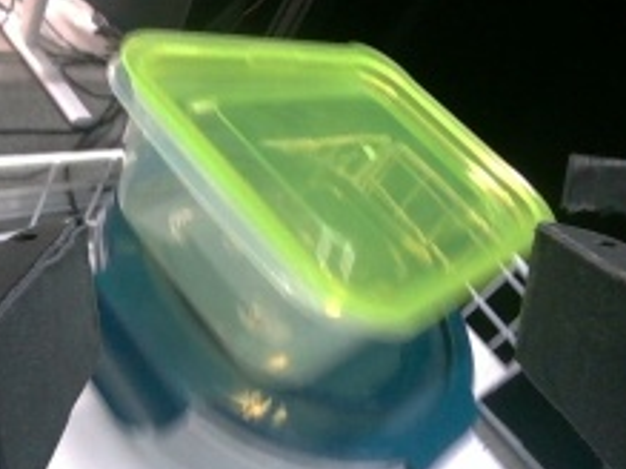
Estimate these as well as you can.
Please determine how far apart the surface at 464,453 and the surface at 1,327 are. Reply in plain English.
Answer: Straight line: 628 mm.
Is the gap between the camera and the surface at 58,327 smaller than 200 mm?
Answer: Yes.
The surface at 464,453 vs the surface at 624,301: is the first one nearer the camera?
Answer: No.
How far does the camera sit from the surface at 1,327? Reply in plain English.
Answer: Roughly 75 mm from the viewpoint.
